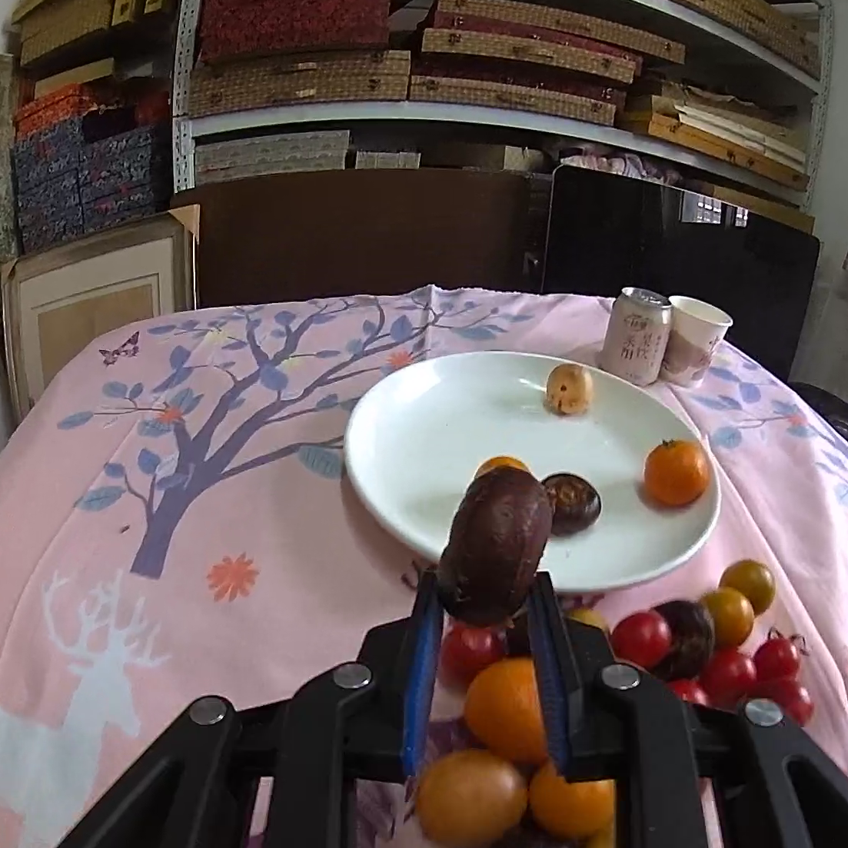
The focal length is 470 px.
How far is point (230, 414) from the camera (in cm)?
35.6
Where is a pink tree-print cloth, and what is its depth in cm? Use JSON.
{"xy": [167, 539], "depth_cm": 24.9}
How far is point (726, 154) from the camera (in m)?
1.008
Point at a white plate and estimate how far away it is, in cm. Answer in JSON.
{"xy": [420, 434], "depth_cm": 34.7}
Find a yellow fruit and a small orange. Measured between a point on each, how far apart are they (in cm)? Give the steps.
Yellow fruit: at (471, 796), depth: about 14.5 cm
Small orange: at (676, 466), depth: about 29.4 cm
Gap in the image plane: about 18.0 cm
Depth gap = 29.4 - 14.5 = 14.9 cm
Distance = sqrt(gap in the image plane^2 + depth gap^2) = sqrt(18.0^2 + 14.9^2) = 23.4 cm
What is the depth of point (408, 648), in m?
0.091
